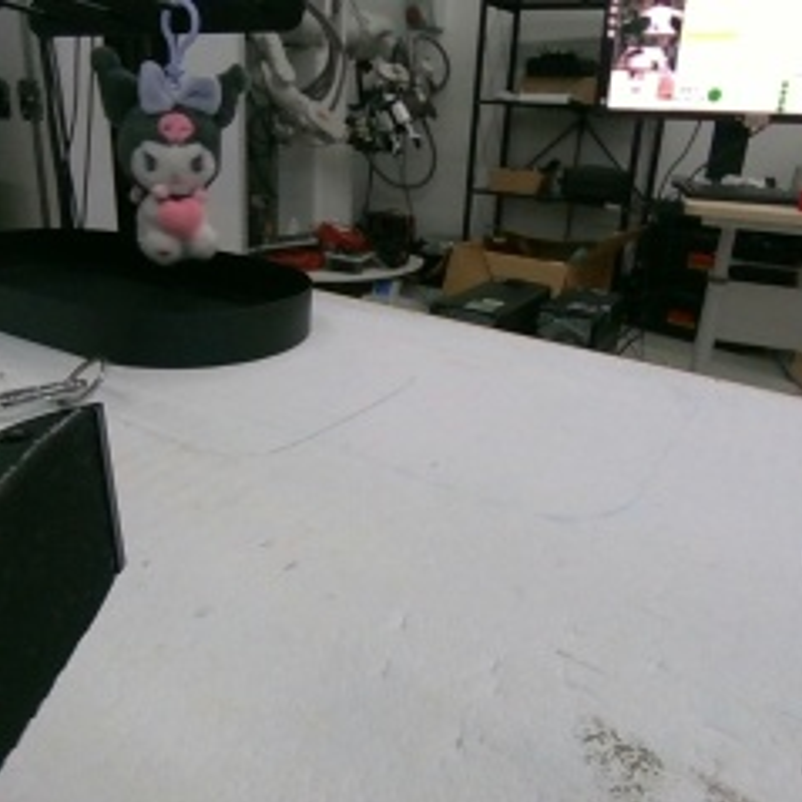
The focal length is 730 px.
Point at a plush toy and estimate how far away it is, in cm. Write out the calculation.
Position in the image: (169, 109)
Opposite edges: (144, 254), (168, 67)
Span in the image = sqrt((168 - 144)**2 + (254 - 67)**2) = 189 px
Physical span ~ 11.6 cm
Distance from the camera = focal length * physical span / span in the image = 730 * 11.6 / 189 = 44.8 cm
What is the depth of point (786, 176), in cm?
269.7
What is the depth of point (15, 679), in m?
0.070
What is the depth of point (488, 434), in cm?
32.4
